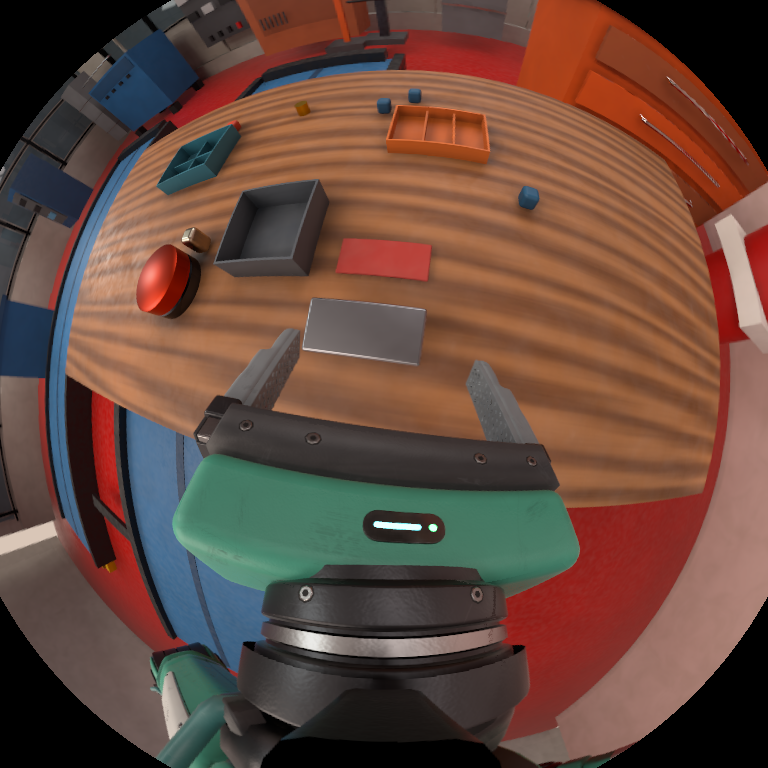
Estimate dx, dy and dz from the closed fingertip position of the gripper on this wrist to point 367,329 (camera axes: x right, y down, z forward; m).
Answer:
(-0.018, -0.034, 0.076)

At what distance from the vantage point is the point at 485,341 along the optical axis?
27.6cm

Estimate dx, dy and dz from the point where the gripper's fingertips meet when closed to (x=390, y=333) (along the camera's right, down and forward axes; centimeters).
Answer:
(0.4, -2.9, 7.3)

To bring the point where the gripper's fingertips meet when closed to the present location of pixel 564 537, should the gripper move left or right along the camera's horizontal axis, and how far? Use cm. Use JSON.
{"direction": "right", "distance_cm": 4.8}

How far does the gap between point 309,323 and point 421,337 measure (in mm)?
108

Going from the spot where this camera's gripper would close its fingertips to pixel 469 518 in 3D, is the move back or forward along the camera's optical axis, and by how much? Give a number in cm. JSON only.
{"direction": "back", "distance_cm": 10.7}

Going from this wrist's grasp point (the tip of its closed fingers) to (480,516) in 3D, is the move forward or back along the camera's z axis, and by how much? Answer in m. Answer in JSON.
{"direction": "back", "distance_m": 0.106}

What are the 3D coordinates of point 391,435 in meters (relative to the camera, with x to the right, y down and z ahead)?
(0.002, 0.015, 0.078)

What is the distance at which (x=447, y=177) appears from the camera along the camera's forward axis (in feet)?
0.931

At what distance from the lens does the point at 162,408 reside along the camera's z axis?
324 mm

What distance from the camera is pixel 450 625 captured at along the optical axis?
0.101 feet

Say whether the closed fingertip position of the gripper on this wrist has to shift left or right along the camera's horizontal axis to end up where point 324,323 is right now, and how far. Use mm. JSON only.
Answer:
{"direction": "left", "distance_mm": 59}

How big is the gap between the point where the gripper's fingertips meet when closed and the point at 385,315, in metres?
0.087

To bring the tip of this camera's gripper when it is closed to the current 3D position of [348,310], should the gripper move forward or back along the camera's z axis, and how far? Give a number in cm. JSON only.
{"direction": "forward", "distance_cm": 7.8}

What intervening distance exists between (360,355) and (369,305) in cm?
4.8

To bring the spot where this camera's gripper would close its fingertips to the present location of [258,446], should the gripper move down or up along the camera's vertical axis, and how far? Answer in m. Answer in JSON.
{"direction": "down", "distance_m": 0.034}

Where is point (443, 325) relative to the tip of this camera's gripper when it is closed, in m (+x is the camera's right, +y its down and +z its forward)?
(0.063, -0.048, 0.118)

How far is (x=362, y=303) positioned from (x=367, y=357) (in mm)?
52

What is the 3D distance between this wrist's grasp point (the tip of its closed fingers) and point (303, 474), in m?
0.112

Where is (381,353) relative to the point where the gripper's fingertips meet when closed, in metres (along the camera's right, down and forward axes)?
(-0.005, -0.011, 0.074)
